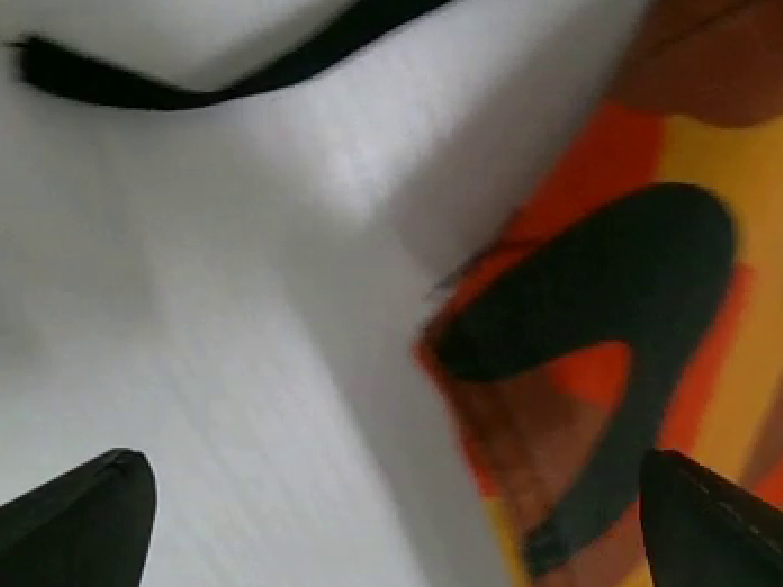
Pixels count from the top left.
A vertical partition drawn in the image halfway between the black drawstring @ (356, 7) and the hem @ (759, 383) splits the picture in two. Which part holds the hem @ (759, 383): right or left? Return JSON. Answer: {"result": "right"}
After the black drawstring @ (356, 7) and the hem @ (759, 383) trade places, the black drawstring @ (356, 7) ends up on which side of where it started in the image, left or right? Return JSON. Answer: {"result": "right"}
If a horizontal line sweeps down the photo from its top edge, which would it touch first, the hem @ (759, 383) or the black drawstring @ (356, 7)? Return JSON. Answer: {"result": "the black drawstring"}
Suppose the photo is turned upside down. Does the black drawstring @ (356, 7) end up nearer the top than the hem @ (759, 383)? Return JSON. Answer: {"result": "no"}
